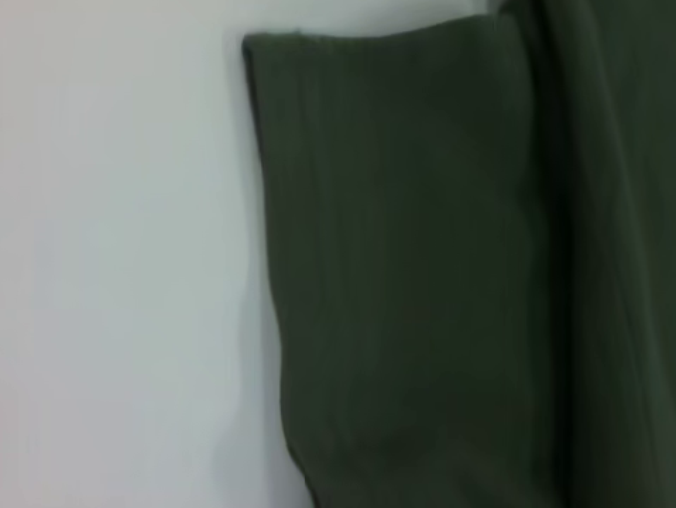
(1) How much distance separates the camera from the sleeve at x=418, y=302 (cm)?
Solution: 21.5
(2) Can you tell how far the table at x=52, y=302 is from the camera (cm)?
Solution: 17.3
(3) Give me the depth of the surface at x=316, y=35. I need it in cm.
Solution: 21.9
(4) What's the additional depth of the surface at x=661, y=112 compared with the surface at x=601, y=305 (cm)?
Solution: 4.6
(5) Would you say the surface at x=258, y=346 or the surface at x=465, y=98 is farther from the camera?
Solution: surface at x=465, y=98
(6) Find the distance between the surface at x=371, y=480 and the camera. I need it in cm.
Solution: 19.7
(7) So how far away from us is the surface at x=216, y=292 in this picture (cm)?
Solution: 19.1
